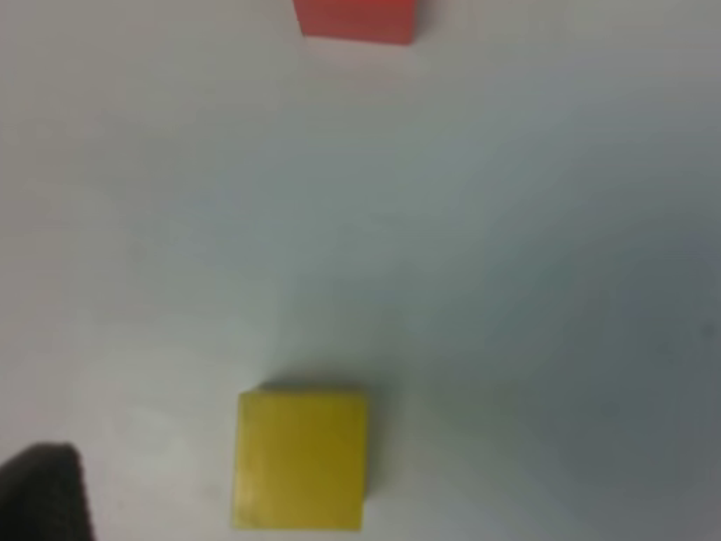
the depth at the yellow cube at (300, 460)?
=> approx. 267 millimetres
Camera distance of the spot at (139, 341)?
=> approx. 307 millimetres
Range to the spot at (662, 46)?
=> approx. 319 millimetres
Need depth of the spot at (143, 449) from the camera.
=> approx. 303 millimetres
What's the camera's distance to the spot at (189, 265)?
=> approx. 310 millimetres
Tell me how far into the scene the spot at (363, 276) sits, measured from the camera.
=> approx. 310 millimetres
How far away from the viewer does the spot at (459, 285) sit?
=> approx. 309 millimetres
